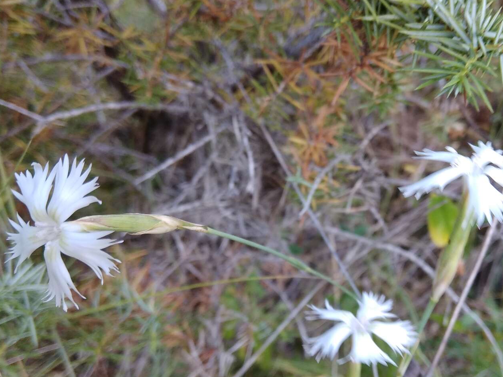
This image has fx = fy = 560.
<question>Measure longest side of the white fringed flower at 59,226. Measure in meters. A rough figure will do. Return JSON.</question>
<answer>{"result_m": 0.03}</answer>
